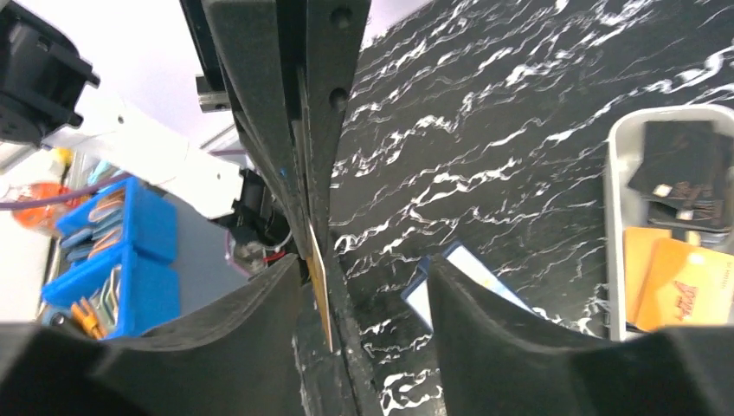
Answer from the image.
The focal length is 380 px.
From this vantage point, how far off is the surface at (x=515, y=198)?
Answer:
It's roughly 19 in from the lens.
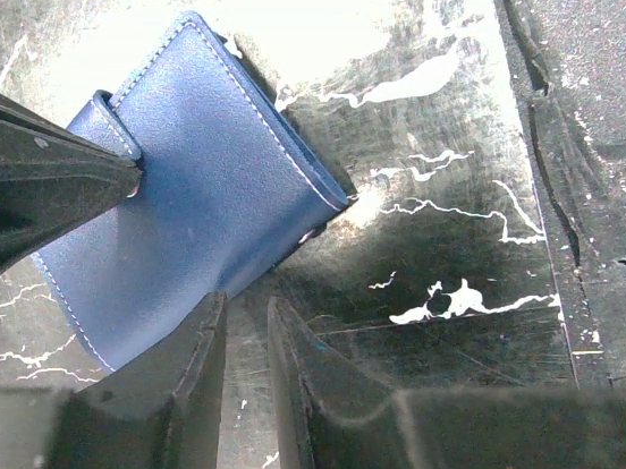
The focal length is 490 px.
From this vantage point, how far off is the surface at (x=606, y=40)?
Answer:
It's roughly 5 in from the lens.
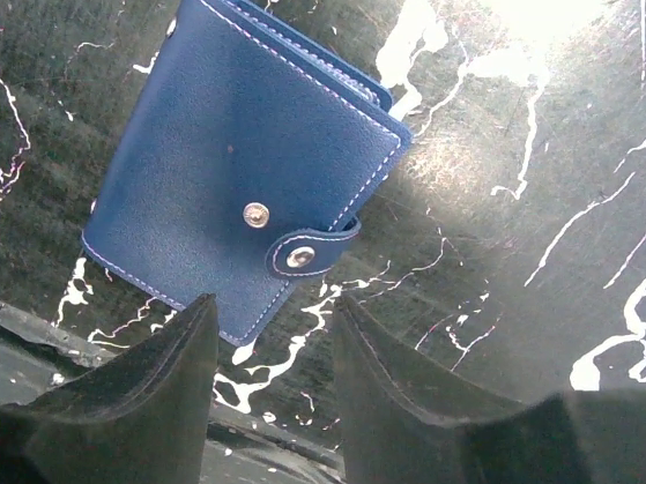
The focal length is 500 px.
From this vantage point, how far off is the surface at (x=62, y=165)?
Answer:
It's roughly 7 in from the lens.
